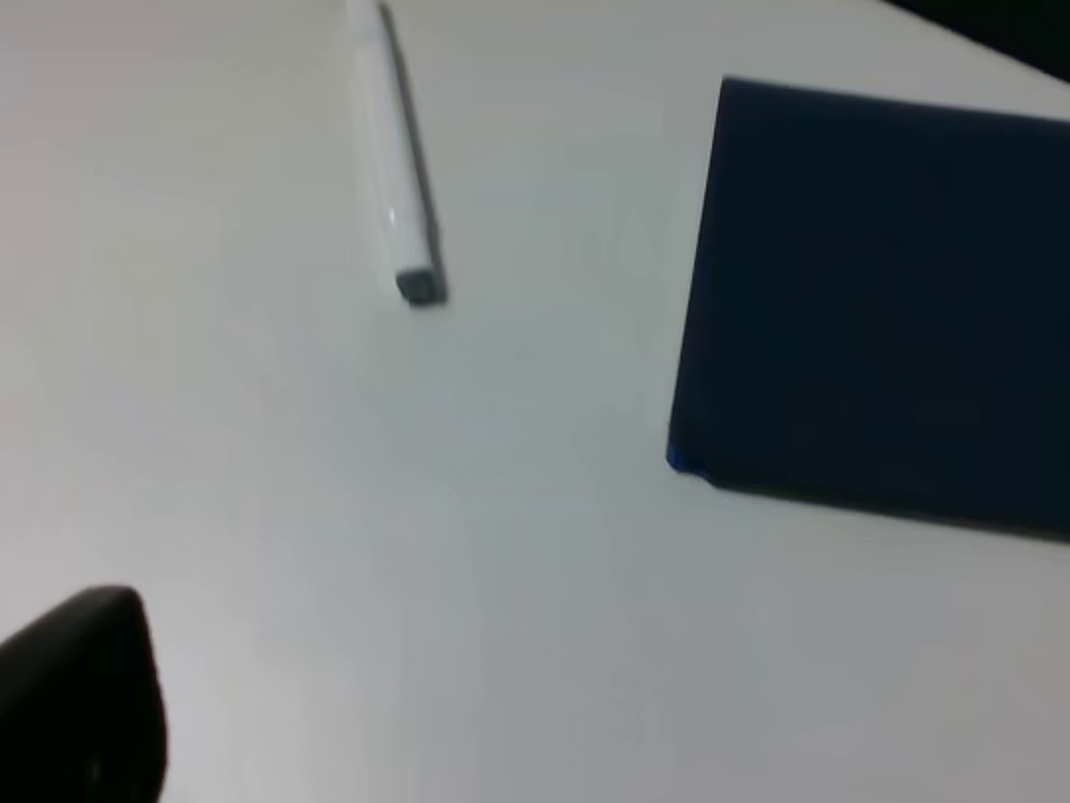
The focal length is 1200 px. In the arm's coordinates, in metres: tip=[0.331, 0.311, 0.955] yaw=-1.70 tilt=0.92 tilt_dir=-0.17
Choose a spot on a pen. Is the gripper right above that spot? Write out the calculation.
Pen: at (392, 143)
Spot straight below the gripper: below the image
Offset right in the image ≈ -0.067 m
Offset up in the image ≈ 0.245 m
Image right, in the arm's axes = (cos(yaw), sin(yaw)) = (cos(-1.70), sin(-1.70)) = (-0.129, -0.992)
Image up, in the arm's axes = (-sin(yaw), cos(yaw)) = (0.992, -0.129)
Move = offset right * image right + offset up * image up = -0.067 * (-0.129, -0.992) + 0.245 * (0.992, -0.129) = (0.252, 0.035) m
Target = tip + move = (0.331, 0.311) + (0.252, 0.035) = (0.583, 0.346) m
Length of the move = sqrt(0.252^2 + 0.035^2) = 0.254 m
Lined up (within 0.02 m)? 0.254 >= 0.02, so no
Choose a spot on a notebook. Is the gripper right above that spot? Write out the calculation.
Notebook: at (956, 321)
Spot straight below the gripper: below the image
Offset right in the image ≈ 0.124 m
Offset up in the image ≈ 0.174 m
Image right, in the arm's axes = (cos(yaw), sin(yaw)) = (cos(-1.70), sin(-1.70)) = (-0.129, -0.992)
Image up, in the arm's axes = (-sin(yaw), cos(yaw)) = (0.992, -0.129)
Move = offset right * image right + offset up * image up = 0.124 * (-0.129, -0.992) + 0.174 * (0.992, -0.129) = (0.157, -0.145) m
Target = tip + move = (0.331, 0.311) + (0.157, -0.145) = (0.488, 0.166) m
Length of the move = sqrt(0.157^2 + (-0.145)^2) = 0.214 m
Lined up (within 0.02 m)? 0.214 >= 0.02, so no
